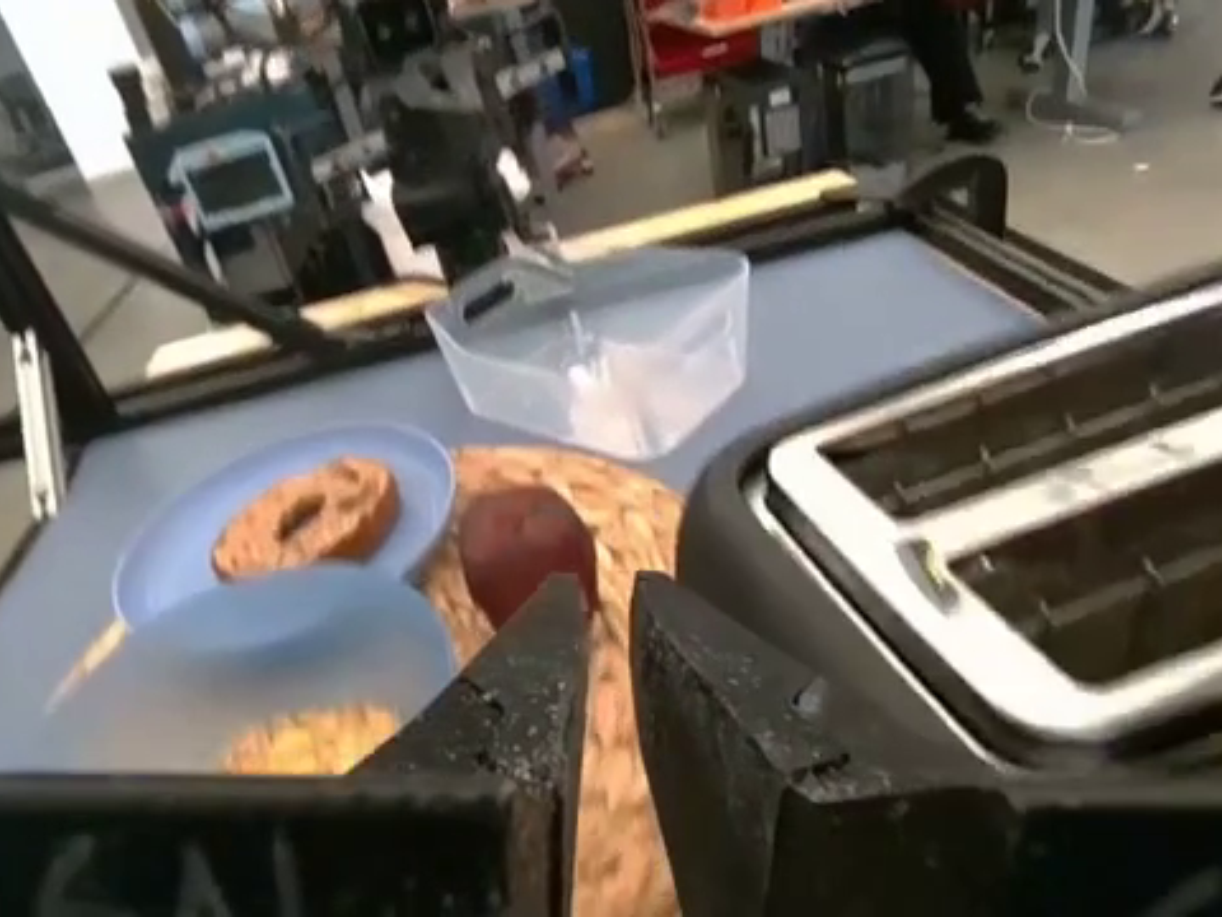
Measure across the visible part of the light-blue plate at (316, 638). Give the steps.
Real size ≈ 16.1 cm
Opposite edges: (42, 725), (438, 619)
Size in pixels = sqrt((438 - 42)^2 + (725 - 619)^2) = 410 px
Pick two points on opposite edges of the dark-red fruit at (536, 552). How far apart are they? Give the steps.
Real size ≈ 5.4 cm
Opposite edges: (464, 565), (592, 542)
Size in pixels = sqrt((592 - 464)^2 + (565 - 542)^2) = 130 px
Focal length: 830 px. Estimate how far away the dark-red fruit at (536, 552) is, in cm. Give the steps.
Distance = focal length * real size / size in pixels = 830 * 5.4 / 130 = 34.5 cm
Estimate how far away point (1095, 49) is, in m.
3.640
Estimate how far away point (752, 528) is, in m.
0.174
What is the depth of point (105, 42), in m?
3.549
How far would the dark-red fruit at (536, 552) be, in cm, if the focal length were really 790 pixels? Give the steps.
Distance = focal length * real size / size in pixels = 790 * 5.4 / 130 = 32.8 cm
